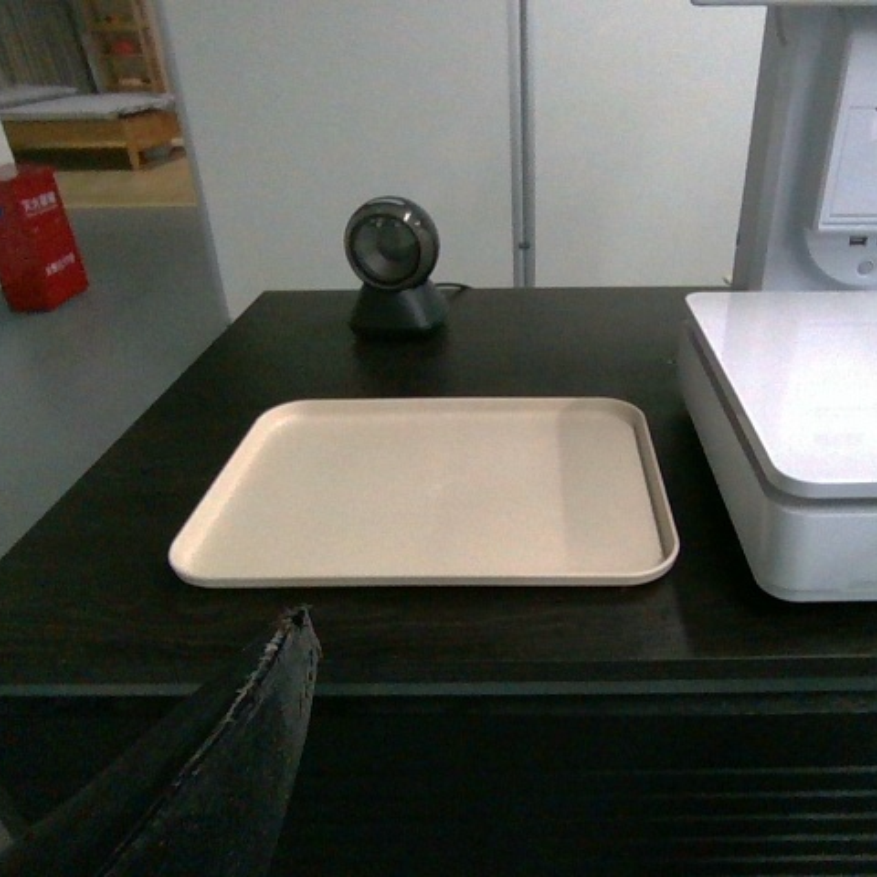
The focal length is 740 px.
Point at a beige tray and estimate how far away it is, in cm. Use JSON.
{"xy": [353, 492], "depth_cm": 50.7}
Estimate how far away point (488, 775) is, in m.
0.404
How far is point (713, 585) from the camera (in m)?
0.423
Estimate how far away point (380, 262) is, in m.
0.730
